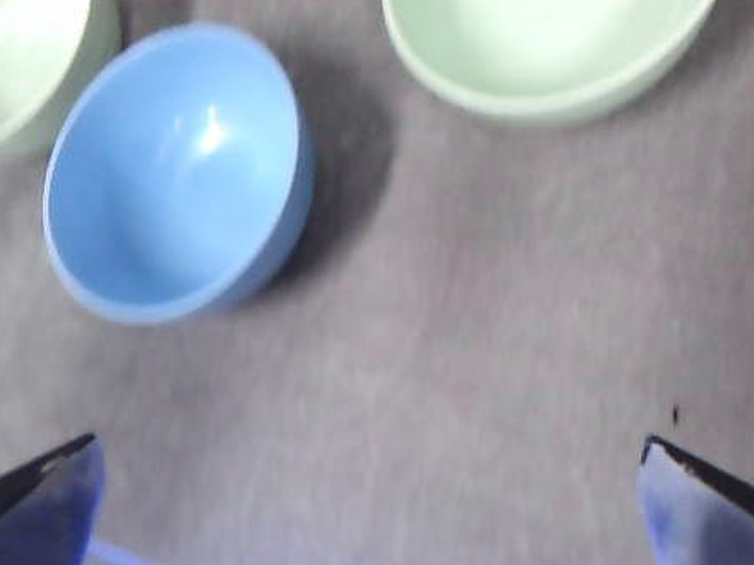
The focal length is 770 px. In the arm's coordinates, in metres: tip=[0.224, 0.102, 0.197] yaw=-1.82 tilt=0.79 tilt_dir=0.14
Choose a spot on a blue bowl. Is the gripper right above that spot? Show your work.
Blue bowl: at (177, 166)
Where the gripper would land: (542, 528)
Gap right in the image ≈ -0.178 m
Gap up in the image ≈ 0.186 m
Image right, in the arm's axes = (cos(yaw), sin(yaw)) = (cos(-1.82), sin(-1.82)) = (-0.247, -0.969)
Image up, in the arm's axes = (-sin(yaw), cos(yaw)) = (0.969, -0.247)
Move = gap right · image right + gap up · image up = -0.178 · (-0.247, -0.969) + 0.186 · (0.969, -0.247) = (0.224, 0.127) m
Goal = tip + move = (0.224, 0.102) + (0.224, 0.127) = (0.448, 0.229) m
Length of the move = √(0.224² + 0.127²) = 0.257 m
Lined up (within 0.02 m)? 0.257 ≥ 0.02, so no
